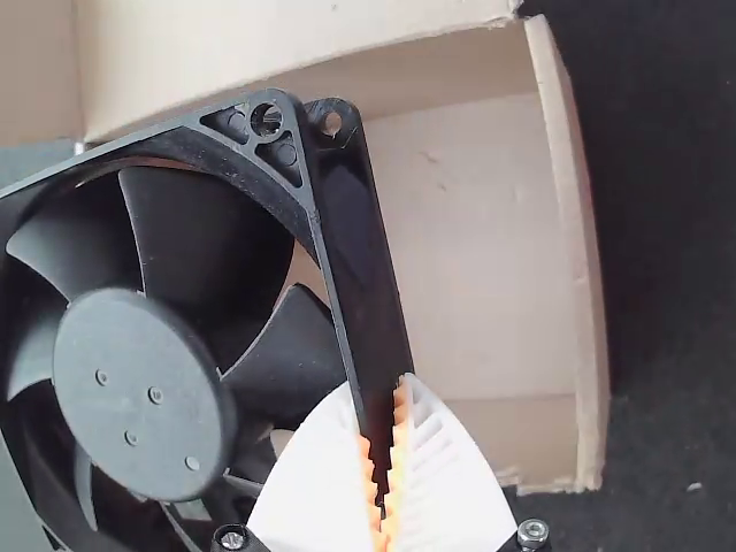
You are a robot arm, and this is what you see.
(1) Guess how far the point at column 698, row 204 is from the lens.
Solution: 21.6 cm
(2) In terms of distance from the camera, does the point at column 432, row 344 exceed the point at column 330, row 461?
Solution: yes
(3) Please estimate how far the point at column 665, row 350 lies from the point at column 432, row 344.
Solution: 9.8 cm
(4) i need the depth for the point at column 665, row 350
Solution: 22.6 cm
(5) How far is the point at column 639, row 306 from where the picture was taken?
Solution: 22.9 cm
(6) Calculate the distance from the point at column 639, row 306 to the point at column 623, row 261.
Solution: 1.9 cm
